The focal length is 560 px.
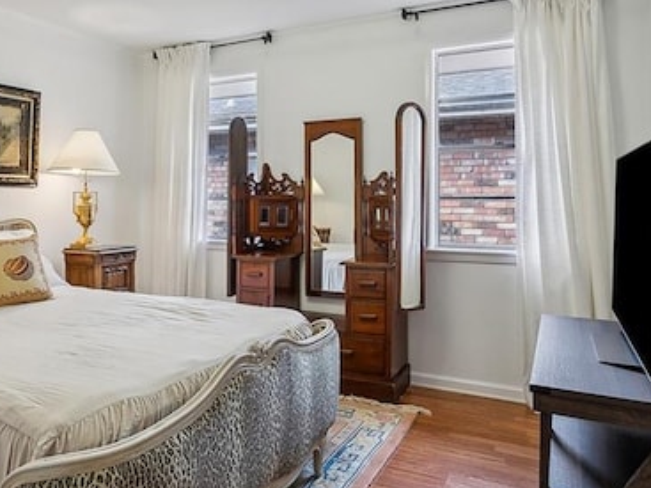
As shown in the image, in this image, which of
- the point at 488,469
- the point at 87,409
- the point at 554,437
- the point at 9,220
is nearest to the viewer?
the point at 87,409

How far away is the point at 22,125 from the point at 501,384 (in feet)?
11.7

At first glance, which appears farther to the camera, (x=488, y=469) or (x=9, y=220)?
(x=9, y=220)

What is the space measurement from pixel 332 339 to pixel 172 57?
2866 mm

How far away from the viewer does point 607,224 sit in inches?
130

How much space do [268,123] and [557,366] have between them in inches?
111

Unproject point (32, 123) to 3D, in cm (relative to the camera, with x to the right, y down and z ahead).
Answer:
(-204, -84, 361)

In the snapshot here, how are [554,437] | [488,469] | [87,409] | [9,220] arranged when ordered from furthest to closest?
[9,220] → [488,469] → [554,437] → [87,409]

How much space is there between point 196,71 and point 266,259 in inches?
65.2

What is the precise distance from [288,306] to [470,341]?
1.24 m

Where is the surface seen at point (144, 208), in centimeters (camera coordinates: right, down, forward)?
(-156, -31, 465)

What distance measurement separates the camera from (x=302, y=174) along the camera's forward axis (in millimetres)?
4096

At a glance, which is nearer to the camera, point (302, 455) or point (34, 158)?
point (302, 455)

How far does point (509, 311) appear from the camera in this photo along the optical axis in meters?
3.71

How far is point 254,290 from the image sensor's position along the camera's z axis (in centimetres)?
393

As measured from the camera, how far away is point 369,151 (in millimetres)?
3900

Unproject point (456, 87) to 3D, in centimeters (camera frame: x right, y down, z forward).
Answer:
(87, -106, 381)

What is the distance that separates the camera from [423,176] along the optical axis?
12.2ft

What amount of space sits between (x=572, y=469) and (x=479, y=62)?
2.55 m

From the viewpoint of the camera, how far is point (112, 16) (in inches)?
141

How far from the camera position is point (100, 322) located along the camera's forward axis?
2409 mm

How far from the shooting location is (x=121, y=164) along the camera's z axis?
452cm

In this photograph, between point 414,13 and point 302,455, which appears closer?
point 302,455
